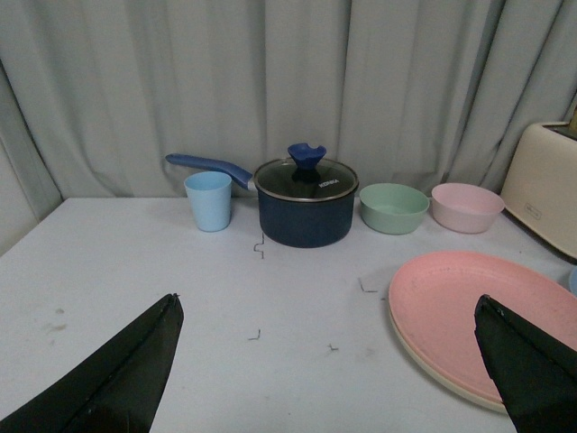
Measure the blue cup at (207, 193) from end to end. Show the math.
Physical span ≈ 10.1 cm
Opposite edges: (207, 171), (207, 231)
Span in pixels = 231 - 171 = 60 px
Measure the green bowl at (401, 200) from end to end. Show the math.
Physical span ≈ 11.2 cm
Opposite edges: (361, 208), (427, 208)
Span in pixels = 427 - 361 = 66 px
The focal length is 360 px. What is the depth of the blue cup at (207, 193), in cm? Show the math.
Distance = focal length × physical span / span in pixels = 360 × 10.1 / 60 = 60.6 cm
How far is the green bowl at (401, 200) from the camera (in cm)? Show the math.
Distance = focal length × physical span / span in pixels = 360 × 11.2 / 66 = 61.1 cm
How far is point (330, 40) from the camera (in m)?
0.534
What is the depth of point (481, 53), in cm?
56.7
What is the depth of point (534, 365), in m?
0.079
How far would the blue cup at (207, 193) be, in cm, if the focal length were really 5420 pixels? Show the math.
Distance = focal length × physical span / span in pixels = 5420 × 10.1 / 60 = 912.4 cm
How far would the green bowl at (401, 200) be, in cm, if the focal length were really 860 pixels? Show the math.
Distance = focal length × physical span / span in pixels = 860 × 11.2 / 66 = 145.9 cm
